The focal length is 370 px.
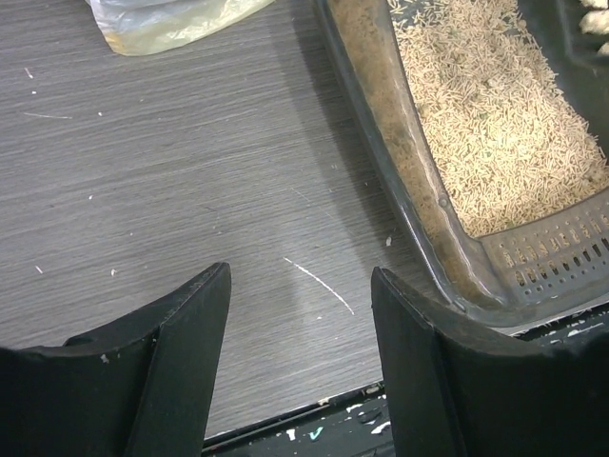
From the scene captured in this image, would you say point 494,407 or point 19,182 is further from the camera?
point 19,182

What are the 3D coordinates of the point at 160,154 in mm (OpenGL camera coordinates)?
(-124, 64, -316)

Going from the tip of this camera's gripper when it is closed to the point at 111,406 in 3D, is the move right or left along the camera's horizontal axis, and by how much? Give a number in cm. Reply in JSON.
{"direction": "left", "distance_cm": 2.9}

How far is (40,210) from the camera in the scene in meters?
0.298

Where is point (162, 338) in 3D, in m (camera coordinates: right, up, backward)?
(-0.030, -0.023, -0.077)

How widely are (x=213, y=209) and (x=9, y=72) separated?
20.3cm

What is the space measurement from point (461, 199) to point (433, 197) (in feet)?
0.274

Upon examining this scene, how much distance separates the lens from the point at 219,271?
0.133 metres

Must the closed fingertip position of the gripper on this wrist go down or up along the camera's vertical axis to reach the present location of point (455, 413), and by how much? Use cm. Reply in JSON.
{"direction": "down", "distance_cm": 1.7}

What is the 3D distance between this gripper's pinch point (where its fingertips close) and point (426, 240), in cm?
15.3

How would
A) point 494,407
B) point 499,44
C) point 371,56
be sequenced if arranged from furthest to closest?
1. point 499,44
2. point 371,56
3. point 494,407

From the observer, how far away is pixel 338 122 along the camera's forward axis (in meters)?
0.342

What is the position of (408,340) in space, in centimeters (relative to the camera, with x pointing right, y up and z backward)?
(2.6, -2.8, -9.5)

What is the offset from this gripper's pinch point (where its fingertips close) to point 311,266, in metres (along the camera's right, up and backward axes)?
(0.008, -0.014, -0.174)

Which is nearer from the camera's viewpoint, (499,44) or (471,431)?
(471,431)

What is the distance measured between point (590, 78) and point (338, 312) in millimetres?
327

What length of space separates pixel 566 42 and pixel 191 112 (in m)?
0.363

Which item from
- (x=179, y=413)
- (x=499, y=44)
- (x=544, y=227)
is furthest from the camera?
(x=499, y=44)

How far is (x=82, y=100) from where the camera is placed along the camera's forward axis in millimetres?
312

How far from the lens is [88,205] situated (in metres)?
0.303

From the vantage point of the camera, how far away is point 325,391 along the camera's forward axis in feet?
1.029

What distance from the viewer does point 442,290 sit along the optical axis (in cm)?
27.1

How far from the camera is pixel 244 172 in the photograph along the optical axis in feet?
1.065

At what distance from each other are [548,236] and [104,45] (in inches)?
15.65

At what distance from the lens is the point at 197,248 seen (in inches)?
12.28

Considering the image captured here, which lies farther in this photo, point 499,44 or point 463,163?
point 499,44

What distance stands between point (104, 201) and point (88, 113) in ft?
0.252
